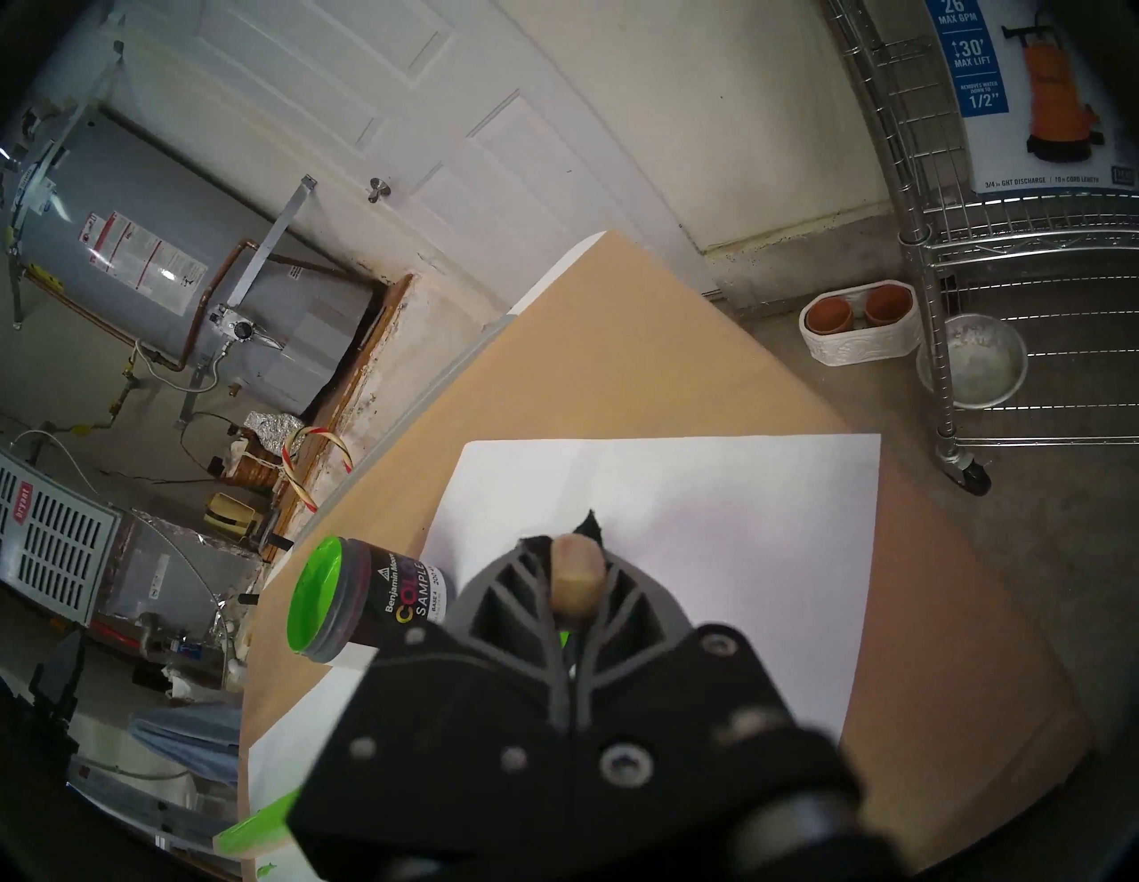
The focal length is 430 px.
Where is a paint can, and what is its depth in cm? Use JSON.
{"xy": [357, 595], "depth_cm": 21.6}
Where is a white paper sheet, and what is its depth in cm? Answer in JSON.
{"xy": [753, 528], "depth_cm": 16.4}
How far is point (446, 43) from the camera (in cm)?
79.8
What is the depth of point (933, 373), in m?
0.501
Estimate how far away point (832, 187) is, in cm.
80.5
